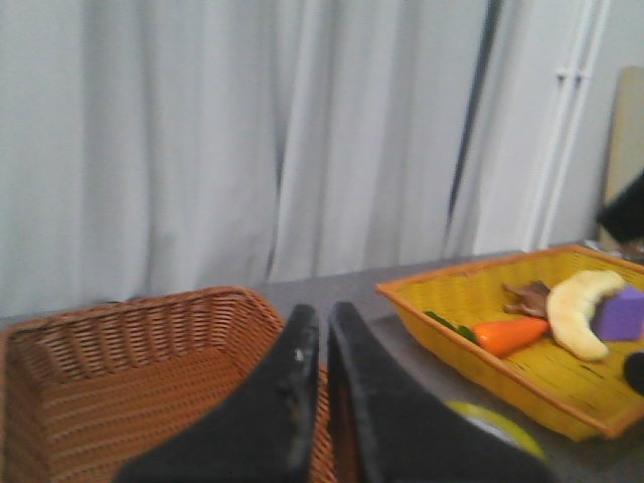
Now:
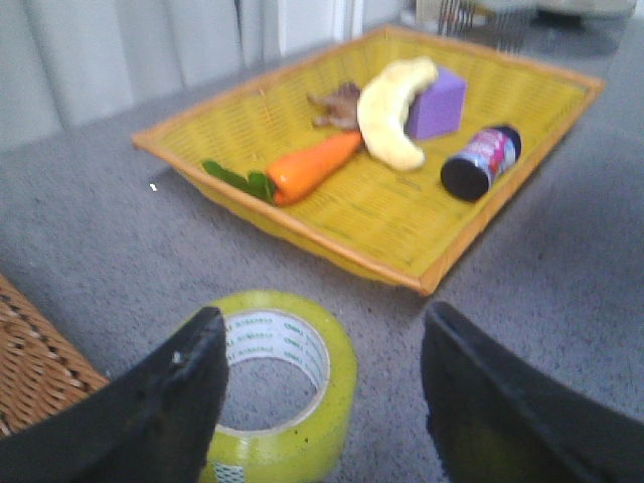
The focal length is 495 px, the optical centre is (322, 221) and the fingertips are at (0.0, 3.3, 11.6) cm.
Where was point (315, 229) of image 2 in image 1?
[517, 371]
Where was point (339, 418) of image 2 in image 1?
out of view
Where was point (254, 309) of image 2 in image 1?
[469, 414]
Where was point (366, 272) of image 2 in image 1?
[558, 415]
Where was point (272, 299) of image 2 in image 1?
[482, 412]
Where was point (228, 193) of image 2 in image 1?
[448, 333]
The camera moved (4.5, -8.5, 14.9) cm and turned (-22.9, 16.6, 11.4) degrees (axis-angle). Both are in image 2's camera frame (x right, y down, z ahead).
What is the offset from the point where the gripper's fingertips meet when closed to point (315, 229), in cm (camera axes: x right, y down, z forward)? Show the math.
In image 1: (517, 371)
Lens distortion: small
With the camera's turn undone = (517, 371) rotated by (22.9, -16.6, -11.4) degrees = (365, 142)
Disparity in y = 142 - 229 = -87 px
Pixels from centre = 142 - 221 = -79 px
Depth = (focal length × move down - pixels from centre × move ahead) / disparity = (495 × (-8.5) - (-79) × 14.9) / (-87) = (-4207.5 - (-1177.1)) / (-87) = -3030.4 / (-87) = 34.8 cm
Right of the camera = (x - centre x) × depth / focal length = (315 - 322) × 34.8 / 495 = -0.5 cm
Down from the camera = (y - centre y) × depth / focal length = (229 - 221) × 34.8 / 495 = 0.6 cm
Offset = (right, down, depth) - fingertips = (-0.5, 0.6, 34.8) - (0.0, 3.3, 11.6) = (-0.5, -2.7, 23.2) cm
Would the fingertips close on that exact spot? no
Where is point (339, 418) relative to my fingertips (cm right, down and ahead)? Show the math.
In image 1: out of view, so can't triangulate
Depth by eye ≈ 25.9 cm
Right of the camera = (x - centre x) × depth / focal length = (339 - 322) × 25.9 / 495 = 0.9 cm
Down from the camera = (y - centre y) × depth / focal length = (418 - 221) × 25.9 / 495 = 10.3 cm
Offset = (right, down, depth) - fingertips = (0.9, 10.3, 25.9) - (0.0, 3.3, 11.6) = (0.9, 7.0, 14.3) cm
Would the fingertips close on that exact spot? no
